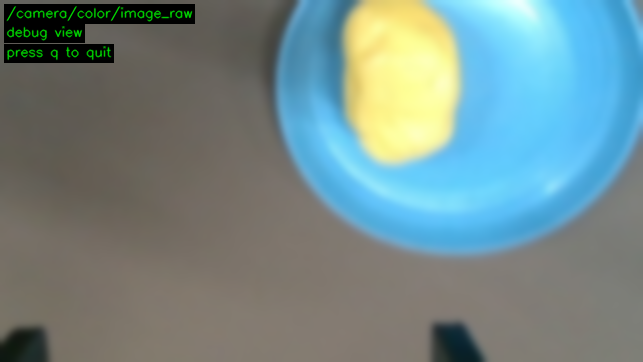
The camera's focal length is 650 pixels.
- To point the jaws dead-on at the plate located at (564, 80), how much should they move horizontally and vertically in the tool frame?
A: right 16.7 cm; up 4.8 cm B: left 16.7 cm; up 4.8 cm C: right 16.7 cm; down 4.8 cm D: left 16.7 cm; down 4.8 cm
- A
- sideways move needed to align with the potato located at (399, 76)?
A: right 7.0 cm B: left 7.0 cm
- A
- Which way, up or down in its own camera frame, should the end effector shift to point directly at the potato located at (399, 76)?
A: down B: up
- B
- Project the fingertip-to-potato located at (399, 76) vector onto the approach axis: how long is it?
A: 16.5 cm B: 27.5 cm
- A
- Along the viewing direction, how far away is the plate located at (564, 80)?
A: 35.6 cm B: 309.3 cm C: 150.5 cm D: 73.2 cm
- A
